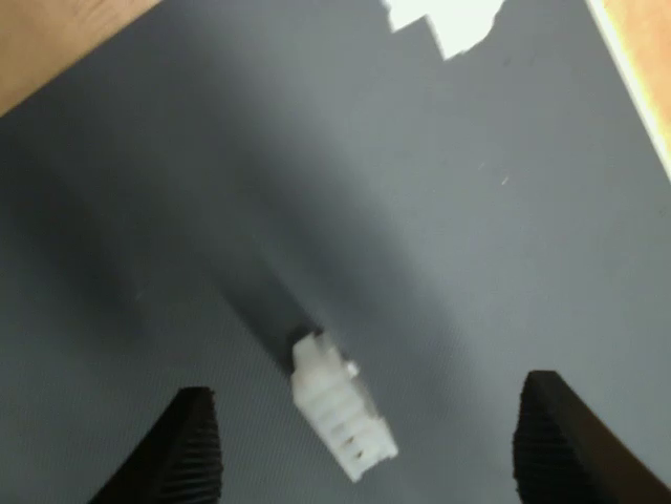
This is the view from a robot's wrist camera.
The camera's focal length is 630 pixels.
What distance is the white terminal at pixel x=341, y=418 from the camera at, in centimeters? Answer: 14.4
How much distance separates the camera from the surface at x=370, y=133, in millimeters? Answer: 145
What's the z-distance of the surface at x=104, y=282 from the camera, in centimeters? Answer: 14.6
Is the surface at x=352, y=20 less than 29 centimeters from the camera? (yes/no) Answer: yes
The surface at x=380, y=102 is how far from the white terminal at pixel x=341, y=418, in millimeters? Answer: 72
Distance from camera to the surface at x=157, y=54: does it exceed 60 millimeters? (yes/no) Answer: yes
